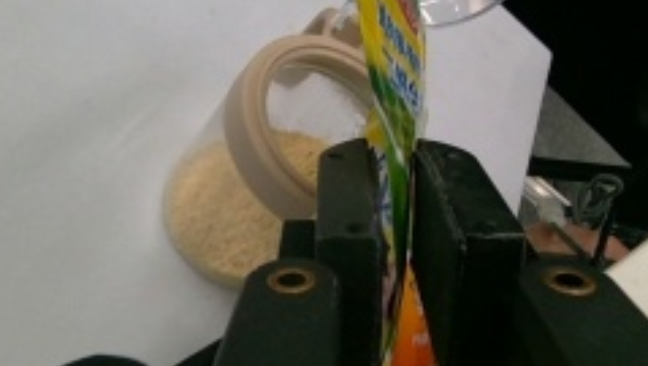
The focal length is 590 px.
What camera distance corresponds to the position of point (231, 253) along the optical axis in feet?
0.835

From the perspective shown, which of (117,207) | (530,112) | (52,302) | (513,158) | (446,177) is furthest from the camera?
(530,112)

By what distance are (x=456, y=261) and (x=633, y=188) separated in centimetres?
45.4

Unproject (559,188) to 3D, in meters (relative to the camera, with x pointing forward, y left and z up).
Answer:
(1.491, -0.603, -0.014)

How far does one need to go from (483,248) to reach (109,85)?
244 millimetres

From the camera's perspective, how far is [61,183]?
24.9 cm

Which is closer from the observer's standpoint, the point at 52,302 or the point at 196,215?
the point at 52,302

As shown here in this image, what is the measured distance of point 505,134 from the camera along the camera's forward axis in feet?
1.382

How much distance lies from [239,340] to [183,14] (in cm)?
28.6

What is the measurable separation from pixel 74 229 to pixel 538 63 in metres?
0.385

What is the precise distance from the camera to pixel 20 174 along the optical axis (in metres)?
0.242

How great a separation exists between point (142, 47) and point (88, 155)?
0.069m

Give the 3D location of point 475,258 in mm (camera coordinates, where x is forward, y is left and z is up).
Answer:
(77, -20, -10)

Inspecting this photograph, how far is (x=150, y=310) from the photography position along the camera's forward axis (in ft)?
0.809

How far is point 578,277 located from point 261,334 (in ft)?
0.130

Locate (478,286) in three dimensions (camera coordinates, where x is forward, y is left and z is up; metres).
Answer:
(0.078, -0.021, -0.014)

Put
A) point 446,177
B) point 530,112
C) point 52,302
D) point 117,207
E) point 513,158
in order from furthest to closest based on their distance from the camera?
1. point 530,112
2. point 513,158
3. point 117,207
4. point 52,302
5. point 446,177

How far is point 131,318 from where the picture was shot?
0.241 metres

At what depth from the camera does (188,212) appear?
26.2 centimetres

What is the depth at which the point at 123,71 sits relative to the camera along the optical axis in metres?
0.286

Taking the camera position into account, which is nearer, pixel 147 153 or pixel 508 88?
pixel 147 153

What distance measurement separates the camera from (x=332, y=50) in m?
0.233

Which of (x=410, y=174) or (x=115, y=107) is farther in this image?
(x=115, y=107)
